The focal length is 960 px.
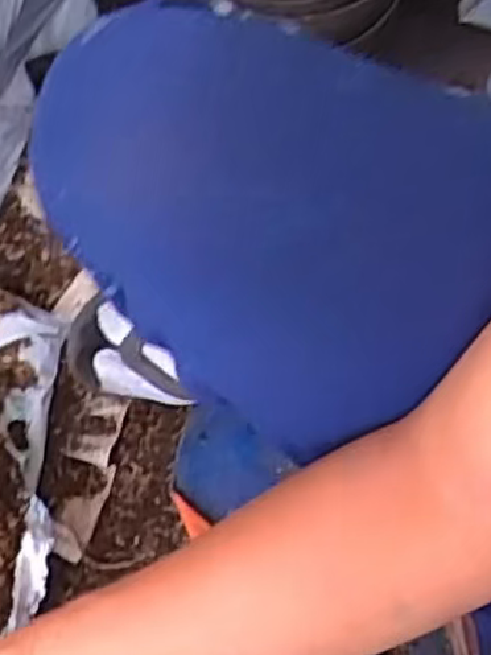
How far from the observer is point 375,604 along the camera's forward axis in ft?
1.370

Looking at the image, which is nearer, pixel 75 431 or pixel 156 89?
pixel 156 89

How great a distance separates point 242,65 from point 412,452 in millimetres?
173

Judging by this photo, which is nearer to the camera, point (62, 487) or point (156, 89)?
point (156, 89)

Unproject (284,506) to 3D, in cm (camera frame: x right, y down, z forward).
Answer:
(1.8, 8.2, 43.3)

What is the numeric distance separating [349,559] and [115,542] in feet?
1.298

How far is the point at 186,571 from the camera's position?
43.6 centimetres

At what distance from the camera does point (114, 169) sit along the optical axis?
14.92 inches

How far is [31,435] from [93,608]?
13.56 inches

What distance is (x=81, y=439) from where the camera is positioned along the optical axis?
0.791m

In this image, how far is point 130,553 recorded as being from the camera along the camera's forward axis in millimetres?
769

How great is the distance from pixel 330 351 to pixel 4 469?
1.232 feet

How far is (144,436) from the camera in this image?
0.806 meters

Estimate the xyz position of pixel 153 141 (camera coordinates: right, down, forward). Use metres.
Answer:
(-0.036, -0.071, 0.379)

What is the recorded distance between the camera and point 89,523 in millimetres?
776

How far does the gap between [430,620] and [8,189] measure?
0.597 metres

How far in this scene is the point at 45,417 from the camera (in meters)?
0.775

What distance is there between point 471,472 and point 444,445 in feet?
0.052

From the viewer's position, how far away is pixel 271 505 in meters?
0.438

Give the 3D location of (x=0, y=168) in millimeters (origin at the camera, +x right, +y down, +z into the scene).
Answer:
(-218, -140, 863)
